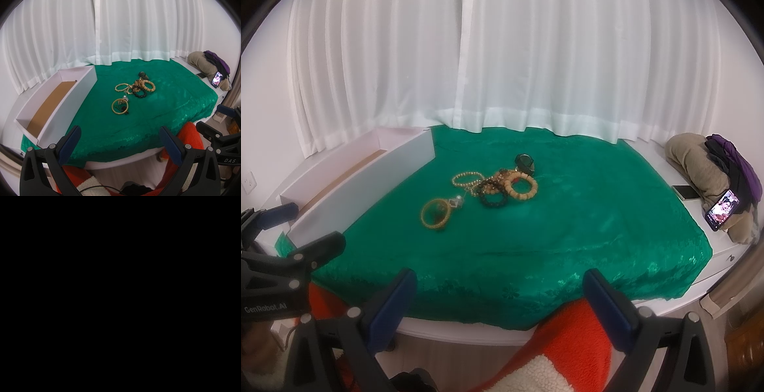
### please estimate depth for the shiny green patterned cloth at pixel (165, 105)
0.368 m

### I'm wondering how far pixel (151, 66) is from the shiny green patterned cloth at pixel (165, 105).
0.428 m

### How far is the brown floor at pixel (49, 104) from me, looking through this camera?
0.436 m

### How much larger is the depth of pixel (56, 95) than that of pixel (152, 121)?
0.177 m

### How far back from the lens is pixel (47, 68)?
0.655 m

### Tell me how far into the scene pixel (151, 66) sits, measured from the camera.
0.674 m

